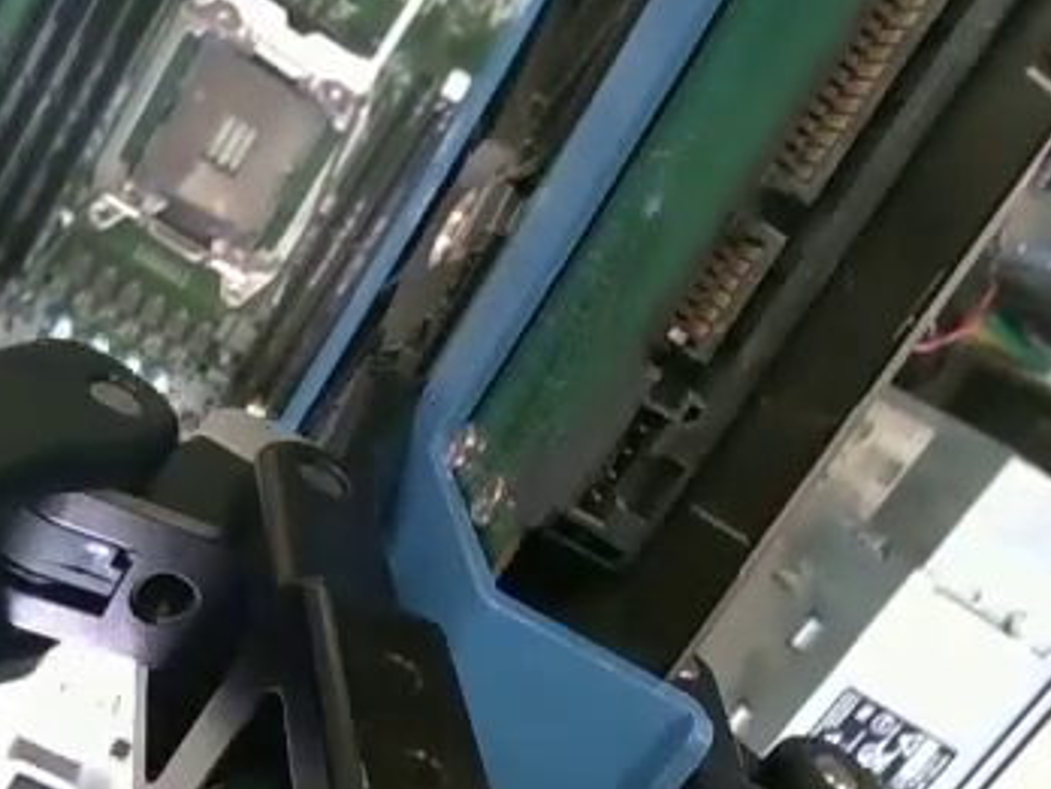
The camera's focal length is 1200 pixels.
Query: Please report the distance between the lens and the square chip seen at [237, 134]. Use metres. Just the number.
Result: 0.444
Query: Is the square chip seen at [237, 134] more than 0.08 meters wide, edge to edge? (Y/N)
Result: N.
